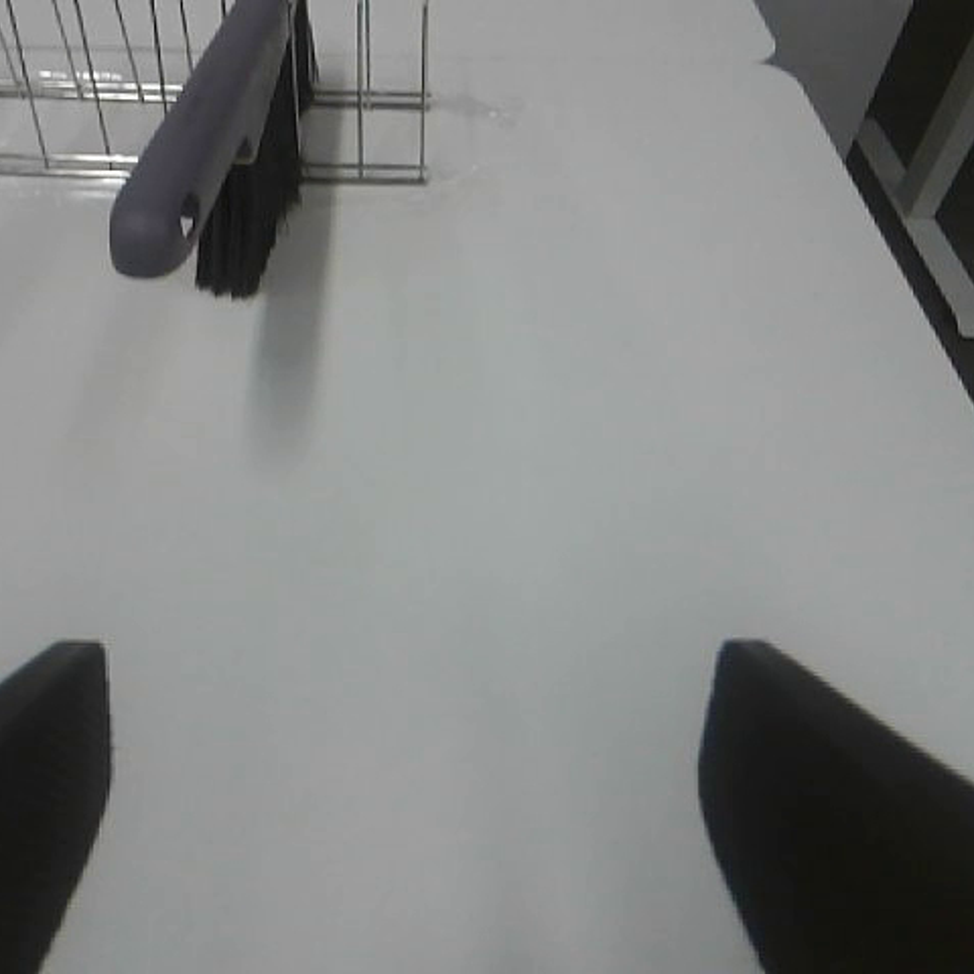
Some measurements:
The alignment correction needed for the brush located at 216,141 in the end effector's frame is 7.0 centimetres to the left and 4.3 centimetres up.
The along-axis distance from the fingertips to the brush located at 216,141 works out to 32.8 centimetres.
